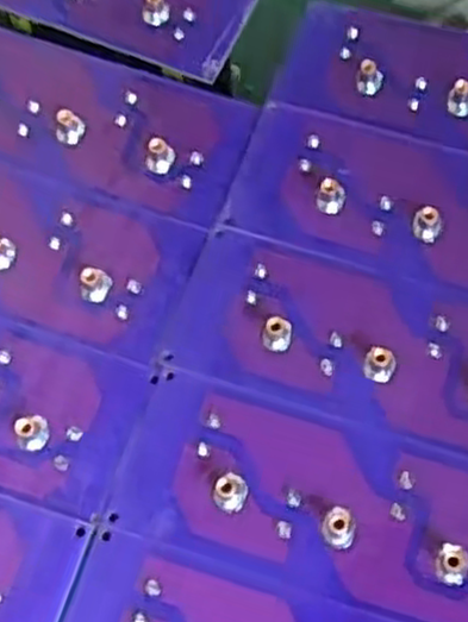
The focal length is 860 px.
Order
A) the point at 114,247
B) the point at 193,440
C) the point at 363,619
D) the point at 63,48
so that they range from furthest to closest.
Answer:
1. the point at 63,48
2. the point at 114,247
3. the point at 193,440
4. the point at 363,619

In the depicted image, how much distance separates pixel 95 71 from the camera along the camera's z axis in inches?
13.14

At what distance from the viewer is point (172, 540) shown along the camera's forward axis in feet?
0.867

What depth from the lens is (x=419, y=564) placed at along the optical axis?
0.253 meters

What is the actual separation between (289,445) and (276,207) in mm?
86

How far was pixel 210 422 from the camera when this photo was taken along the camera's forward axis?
0.908 feet

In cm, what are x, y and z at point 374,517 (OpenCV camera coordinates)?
(4.3, 6.3, 26.0)

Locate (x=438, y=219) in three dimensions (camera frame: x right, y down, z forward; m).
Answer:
(0.070, -0.031, 0.291)

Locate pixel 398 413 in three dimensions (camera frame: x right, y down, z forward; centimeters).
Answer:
(5.2, 3.3, 27.1)

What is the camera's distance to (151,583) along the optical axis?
0.261m

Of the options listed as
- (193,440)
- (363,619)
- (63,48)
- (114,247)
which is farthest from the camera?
(63,48)

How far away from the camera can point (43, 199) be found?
315mm

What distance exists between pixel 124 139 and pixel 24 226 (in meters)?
0.048

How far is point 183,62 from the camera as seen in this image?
13.18 inches

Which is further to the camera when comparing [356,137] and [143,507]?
[356,137]

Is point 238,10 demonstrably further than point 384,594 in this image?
Yes

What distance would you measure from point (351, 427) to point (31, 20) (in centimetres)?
20.2

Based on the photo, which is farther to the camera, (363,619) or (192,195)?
(192,195)

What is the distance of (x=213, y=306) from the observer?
29.5 centimetres

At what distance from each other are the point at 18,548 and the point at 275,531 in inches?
3.11

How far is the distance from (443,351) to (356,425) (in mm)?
38

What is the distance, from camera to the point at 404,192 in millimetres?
300

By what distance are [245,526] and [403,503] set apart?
49mm
